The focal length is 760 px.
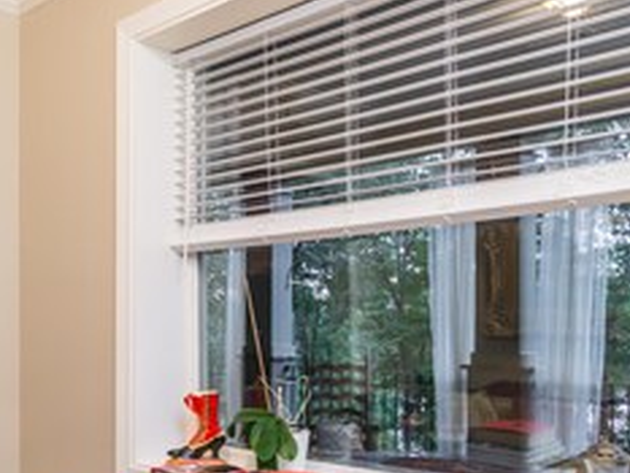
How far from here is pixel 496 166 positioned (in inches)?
83.9

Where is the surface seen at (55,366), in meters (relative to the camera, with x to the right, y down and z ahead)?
(-1.02, 0.50, 2.83)

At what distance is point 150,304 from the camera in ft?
8.58

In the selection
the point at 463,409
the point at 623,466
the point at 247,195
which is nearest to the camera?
the point at 623,466

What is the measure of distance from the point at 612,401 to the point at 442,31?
3.39 feet

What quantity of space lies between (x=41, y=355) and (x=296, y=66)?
146cm

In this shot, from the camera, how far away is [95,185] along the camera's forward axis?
276 cm

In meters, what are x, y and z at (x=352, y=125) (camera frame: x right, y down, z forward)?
(0.08, -0.31, 2.38)

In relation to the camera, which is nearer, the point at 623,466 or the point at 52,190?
the point at 623,466

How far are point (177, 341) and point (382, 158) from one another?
37.9 inches

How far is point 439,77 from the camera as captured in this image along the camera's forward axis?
2238 mm

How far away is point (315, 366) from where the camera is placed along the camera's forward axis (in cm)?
249

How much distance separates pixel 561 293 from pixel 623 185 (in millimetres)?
321

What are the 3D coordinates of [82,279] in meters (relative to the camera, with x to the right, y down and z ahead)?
(-0.87, 0.16, 2.76)

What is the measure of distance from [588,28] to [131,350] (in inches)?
61.5

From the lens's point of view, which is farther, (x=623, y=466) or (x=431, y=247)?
(x=431, y=247)

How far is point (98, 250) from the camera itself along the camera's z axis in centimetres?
271

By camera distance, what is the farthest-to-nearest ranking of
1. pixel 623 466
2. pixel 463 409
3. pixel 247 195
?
pixel 247 195
pixel 463 409
pixel 623 466

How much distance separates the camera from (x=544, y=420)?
2075mm

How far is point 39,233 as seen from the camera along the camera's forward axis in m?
2.96

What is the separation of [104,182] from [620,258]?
5.36 ft

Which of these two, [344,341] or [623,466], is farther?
[344,341]

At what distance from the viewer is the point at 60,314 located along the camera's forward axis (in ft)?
9.29
